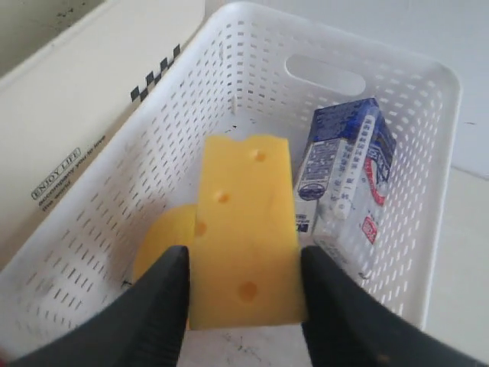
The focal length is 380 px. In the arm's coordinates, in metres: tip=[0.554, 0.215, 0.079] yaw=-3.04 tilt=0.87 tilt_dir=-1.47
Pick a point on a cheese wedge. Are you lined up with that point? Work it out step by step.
Cheese wedge: pixel (244, 245)
Spot straight below the gripper: (247, 274)
Error right in the image ≈ 0.000 m
Error up in the image ≈ 0.005 m
Image right, in the arm's axes = (cos(yaw), sin(yaw)) = (cos(-3.04), sin(-3.04)) = (-0.995, -0.101)
Image up, in the arm's axes = (-sin(yaw), cos(yaw)) = (0.101, -0.995)
Move = error right * image right + error up * image up = 0.000 * (-0.995, -0.101) + 0.005 * (0.101, -0.995) = (0.001, -0.005) m
New position = tip + move = (0.554, 0.215) + (0.001, -0.005) = (0.555, 0.210) m
Distance to move = sqrt(0.001^2 + (-0.005)^2) = 0.005 m
Lined up (within 0.02 m)? 0.005 < 0.02, so yes
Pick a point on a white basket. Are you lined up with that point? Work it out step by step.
White basket: pixel (192, 115)
Spot straight below the gripper: (247, 274)
Error right in the image ≈ -0.032 m
Error up in the image ≈ 0.118 m
Image right, in the arm's axes = (cos(yaw), sin(yaw)) = (cos(-3.04), sin(-3.04)) = (-0.995, -0.101)
Image up, in the arm's axes = (-sin(yaw), cos(yaw)) = (0.101, -0.995)
Move = error right * image right + error up * image up = -0.032 * (-0.995, -0.101) + 0.118 * (0.101, -0.995) = (0.044, -0.114) m
New position = tip + move = (0.554, 0.215) + (0.044, -0.114) = (0.598, 0.101) m
Distance to move = sqrt(0.044^2 + (-0.114)^2) = 0.122 m
Lined up (within 0.02 m)? 0.122 >= 0.02, so no
